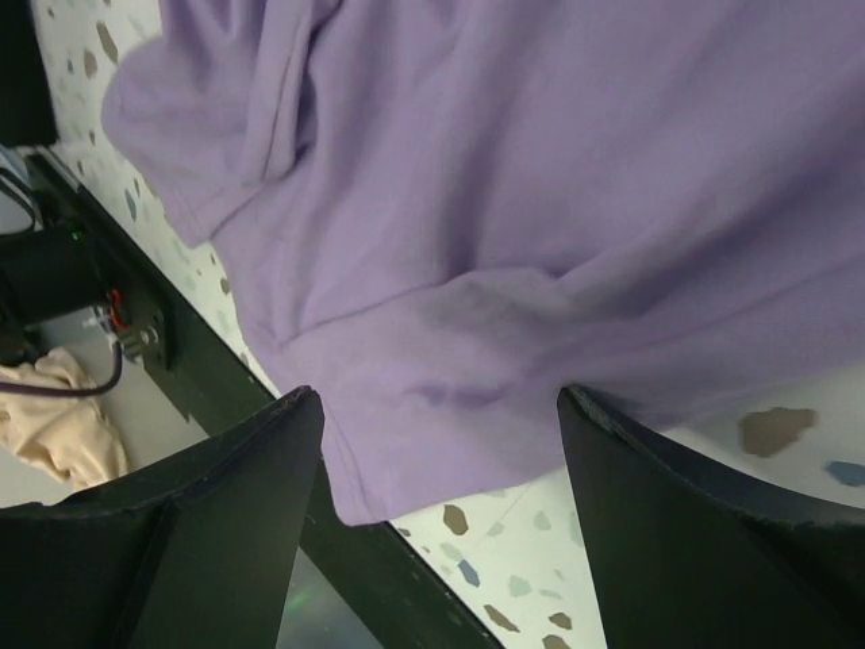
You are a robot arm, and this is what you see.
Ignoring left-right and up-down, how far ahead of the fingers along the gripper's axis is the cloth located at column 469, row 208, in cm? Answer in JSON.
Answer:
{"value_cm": 5.0}
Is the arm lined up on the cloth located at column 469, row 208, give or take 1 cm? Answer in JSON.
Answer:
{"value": false}
